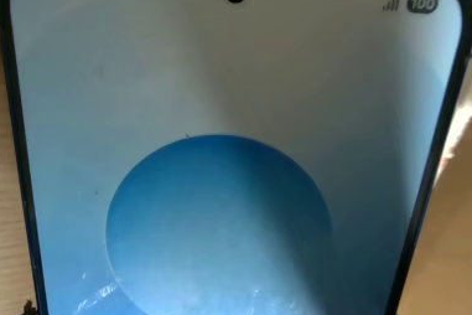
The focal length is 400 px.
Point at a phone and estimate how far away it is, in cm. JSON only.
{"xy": [232, 98], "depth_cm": 7.0}
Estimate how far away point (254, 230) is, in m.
0.08
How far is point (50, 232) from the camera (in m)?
0.08
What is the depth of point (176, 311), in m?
0.09
